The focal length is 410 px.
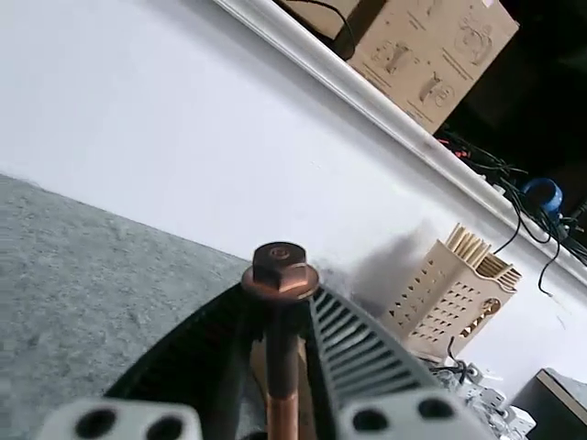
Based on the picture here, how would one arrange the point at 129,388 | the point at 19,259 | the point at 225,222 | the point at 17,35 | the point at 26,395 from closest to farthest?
the point at 129,388 → the point at 26,395 → the point at 19,259 → the point at 17,35 → the point at 225,222

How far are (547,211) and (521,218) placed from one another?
0.770 feet

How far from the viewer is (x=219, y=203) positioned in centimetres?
49.4

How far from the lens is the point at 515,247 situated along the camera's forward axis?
80.3 cm

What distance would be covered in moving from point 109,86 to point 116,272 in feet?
0.57

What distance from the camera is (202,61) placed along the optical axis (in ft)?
1.34

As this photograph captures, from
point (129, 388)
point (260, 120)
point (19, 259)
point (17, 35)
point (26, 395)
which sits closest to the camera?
point (129, 388)

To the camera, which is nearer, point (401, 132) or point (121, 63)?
point (121, 63)

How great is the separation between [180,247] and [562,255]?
81.2cm

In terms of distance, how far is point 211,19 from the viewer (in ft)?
1.29

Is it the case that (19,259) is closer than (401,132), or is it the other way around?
(19,259)

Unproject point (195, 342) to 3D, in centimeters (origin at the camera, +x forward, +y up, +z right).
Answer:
(9.9, -2.9, -2.3)

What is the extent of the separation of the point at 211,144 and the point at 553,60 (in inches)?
34.14

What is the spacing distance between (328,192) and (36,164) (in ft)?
1.09

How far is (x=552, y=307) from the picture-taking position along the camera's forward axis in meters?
0.99

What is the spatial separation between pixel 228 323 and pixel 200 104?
362 millimetres

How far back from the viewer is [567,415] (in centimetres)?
115.7

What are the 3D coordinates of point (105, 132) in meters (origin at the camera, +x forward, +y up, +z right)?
(0.405, 0.086, -0.184)

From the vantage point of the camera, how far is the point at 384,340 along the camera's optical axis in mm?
98

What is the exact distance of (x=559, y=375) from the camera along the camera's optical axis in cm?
122.9

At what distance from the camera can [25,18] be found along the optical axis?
337mm

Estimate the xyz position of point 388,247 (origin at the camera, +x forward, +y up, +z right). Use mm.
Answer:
(657, -44, 151)

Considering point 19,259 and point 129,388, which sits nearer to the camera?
point 129,388
